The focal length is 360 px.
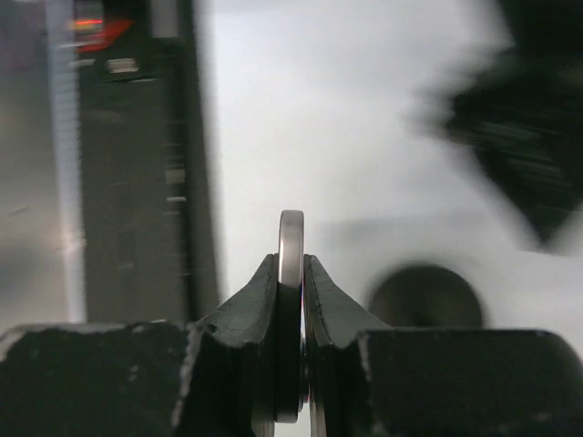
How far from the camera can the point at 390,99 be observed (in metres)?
0.351

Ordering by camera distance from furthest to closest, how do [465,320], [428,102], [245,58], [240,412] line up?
[245,58] → [428,102] → [465,320] → [240,412]

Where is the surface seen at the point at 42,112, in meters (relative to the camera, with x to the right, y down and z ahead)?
(-0.287, -0.124, 0.400)

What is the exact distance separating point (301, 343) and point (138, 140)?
34.3 centimetres

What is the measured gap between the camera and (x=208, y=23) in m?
0.378

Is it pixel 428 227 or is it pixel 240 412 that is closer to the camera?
pixel 240 412

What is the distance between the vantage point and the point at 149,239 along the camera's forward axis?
0.375 meters

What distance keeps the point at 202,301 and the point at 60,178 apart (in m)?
0.211

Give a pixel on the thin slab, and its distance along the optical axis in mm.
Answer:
(291, 241), 117 mm

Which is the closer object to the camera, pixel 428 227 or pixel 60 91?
pixel 428 227

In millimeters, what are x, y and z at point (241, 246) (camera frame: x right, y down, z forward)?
(-55, 26, 367)

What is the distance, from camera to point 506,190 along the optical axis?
0.514 feet

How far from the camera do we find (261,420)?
0.255ft

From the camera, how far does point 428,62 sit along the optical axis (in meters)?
0.347

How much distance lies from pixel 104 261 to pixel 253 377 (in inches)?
14.87

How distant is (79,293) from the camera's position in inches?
15.11

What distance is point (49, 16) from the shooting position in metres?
0.400
